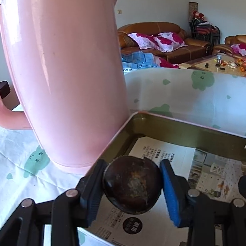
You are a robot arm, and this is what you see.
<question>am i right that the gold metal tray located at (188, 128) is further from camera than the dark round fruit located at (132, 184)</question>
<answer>Yes</answer>
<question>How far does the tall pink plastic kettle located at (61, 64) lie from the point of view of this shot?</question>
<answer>Approximately 11.8 cm.</answer>
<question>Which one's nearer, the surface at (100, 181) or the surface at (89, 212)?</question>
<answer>Looks like the surface at (89, 212).</answer>
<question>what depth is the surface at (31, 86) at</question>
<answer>Estimated at 12.6 cm.</answer>
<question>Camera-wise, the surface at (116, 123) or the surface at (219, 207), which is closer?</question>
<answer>Should be the surface at (219, 207).</answer>
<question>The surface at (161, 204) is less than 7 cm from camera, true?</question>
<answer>No</answer>
